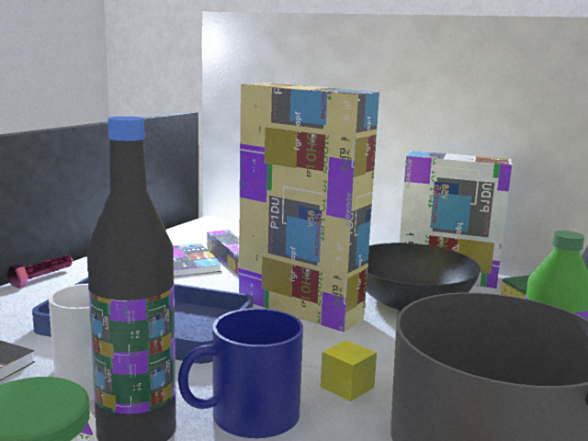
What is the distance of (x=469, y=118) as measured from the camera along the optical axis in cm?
107.7

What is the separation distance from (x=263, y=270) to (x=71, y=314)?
0.990 feet

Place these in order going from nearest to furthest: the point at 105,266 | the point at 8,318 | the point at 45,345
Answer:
the point at 105,266
the point at 45,345
the point at 8,318

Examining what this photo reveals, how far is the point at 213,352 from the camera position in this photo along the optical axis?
2.067ft

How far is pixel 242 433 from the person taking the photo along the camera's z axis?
0.632 meters

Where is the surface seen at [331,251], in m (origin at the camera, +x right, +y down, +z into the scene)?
(0.048, 0.040, 0.852)

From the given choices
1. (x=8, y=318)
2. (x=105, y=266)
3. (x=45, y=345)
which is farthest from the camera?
(x=8, y=318)

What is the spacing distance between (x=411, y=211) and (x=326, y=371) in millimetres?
408

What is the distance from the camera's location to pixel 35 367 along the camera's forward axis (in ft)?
2.459

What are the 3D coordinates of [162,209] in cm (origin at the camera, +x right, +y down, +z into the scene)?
(-26.4, -2.3, 132.0)

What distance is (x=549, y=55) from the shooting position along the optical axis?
99.5cm

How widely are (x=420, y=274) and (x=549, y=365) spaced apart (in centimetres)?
36.3

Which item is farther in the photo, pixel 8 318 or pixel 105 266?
pixel 8 318

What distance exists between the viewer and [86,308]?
695mm

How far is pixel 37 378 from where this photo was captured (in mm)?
441

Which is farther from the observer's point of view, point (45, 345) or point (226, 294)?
point (226, 294)

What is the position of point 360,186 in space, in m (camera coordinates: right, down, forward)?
(0.084, -0.042, 0.831)

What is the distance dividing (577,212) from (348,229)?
1.376 ft

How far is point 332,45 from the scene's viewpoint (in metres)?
1.171

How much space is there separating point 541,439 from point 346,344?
0.255 meters

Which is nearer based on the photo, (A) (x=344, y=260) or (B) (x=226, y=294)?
(A) (x=344, y=260)

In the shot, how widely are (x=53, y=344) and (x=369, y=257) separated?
498 millimetres

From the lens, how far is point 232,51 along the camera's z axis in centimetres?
128.0
